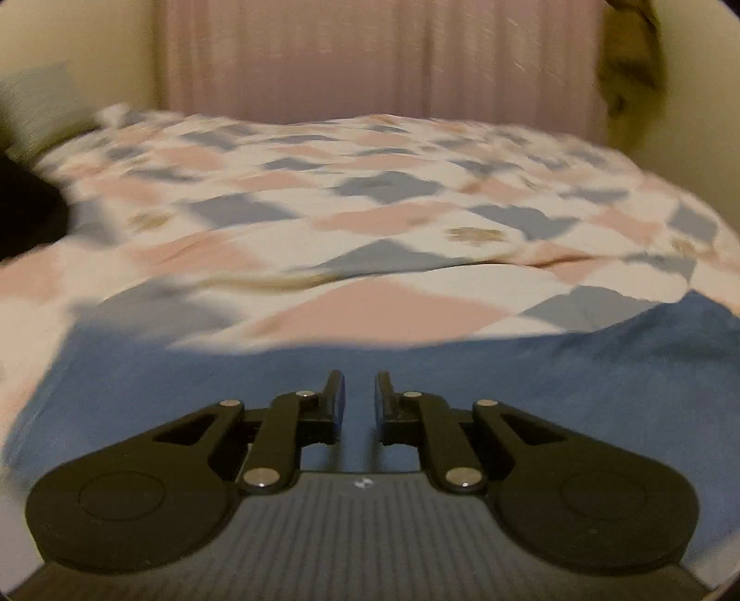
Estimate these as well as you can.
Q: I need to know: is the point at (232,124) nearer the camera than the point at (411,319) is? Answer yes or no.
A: no
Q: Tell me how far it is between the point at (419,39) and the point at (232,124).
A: 43.1 inches
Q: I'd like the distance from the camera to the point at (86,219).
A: 15.3 inches
